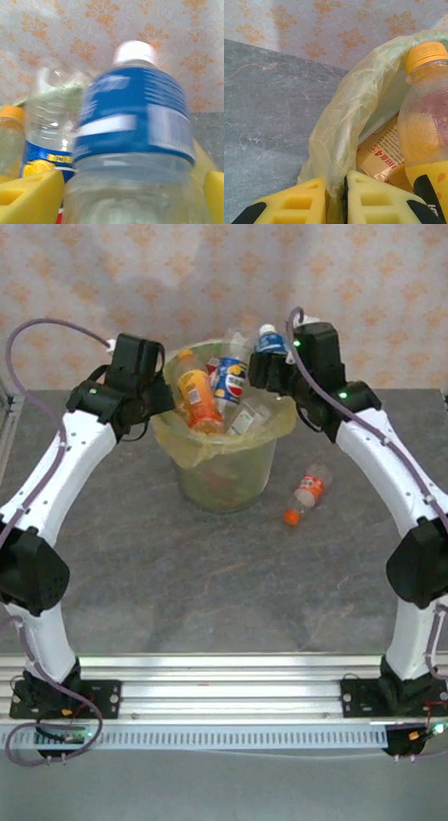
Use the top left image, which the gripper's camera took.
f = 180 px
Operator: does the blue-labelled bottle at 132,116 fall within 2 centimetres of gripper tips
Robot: no
